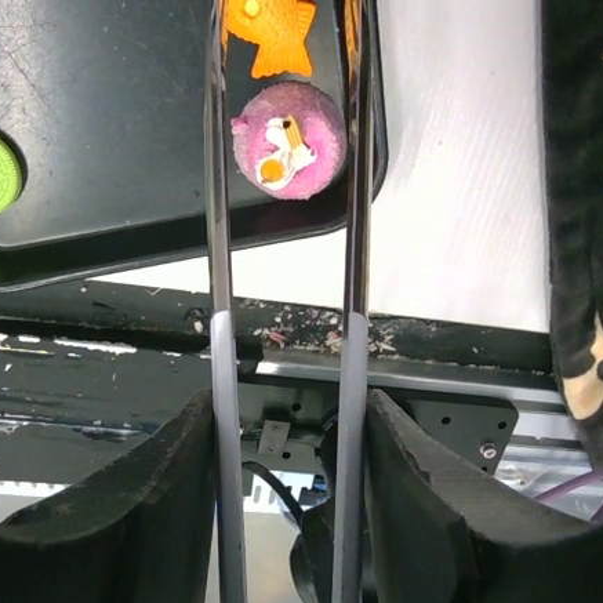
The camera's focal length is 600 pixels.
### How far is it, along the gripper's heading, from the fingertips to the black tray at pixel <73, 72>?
That'd be 7.5 in.

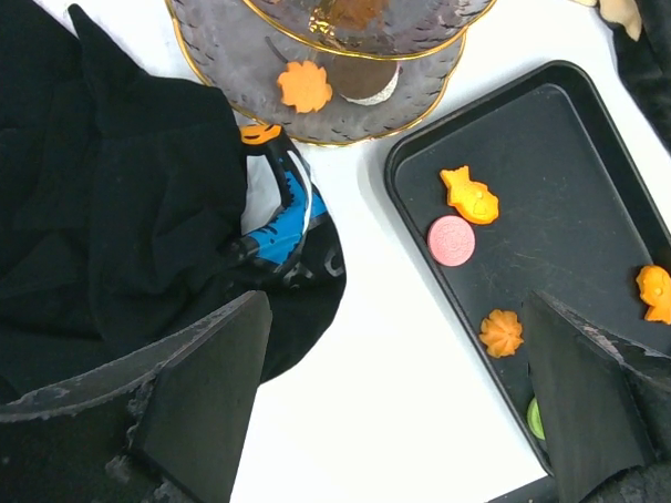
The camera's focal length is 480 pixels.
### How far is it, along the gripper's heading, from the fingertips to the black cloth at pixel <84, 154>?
That'd be 6.2 in.

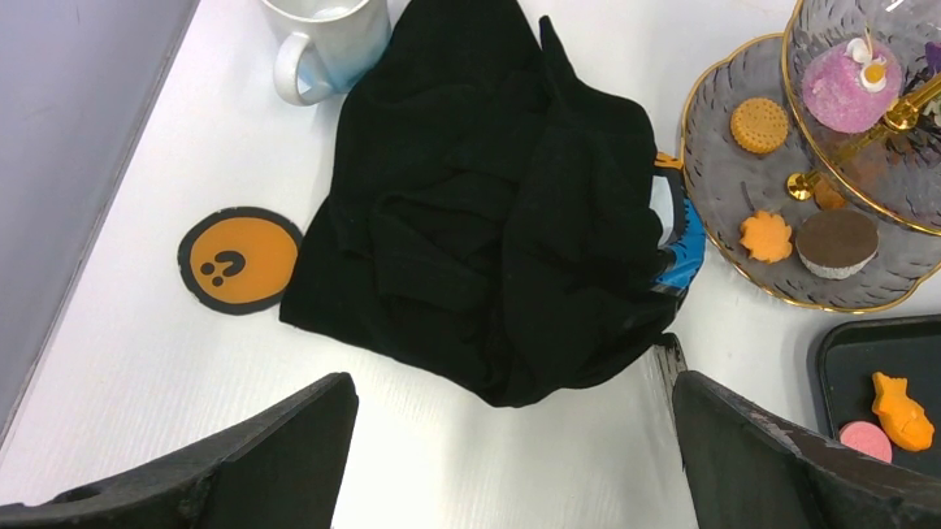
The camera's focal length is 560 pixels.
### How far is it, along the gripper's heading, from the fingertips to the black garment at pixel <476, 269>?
That'd be 7.2 in.

